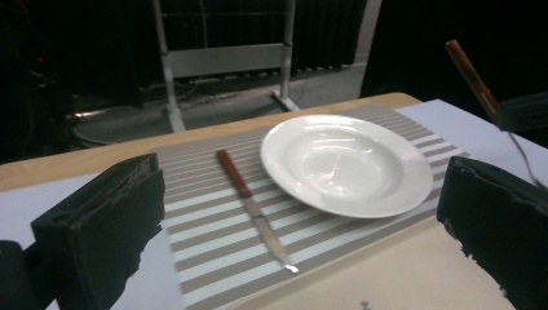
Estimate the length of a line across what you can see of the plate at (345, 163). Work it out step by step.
Physical size ~ 20.5 cm
Opposite edges: (262, 145), (431, 187)
Size in pixels = sqrt((431 - 262)**2 + (187 - 145)**2) = 174 px
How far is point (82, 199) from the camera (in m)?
0.062
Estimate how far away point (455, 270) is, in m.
0.266
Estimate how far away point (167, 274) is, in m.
0.251
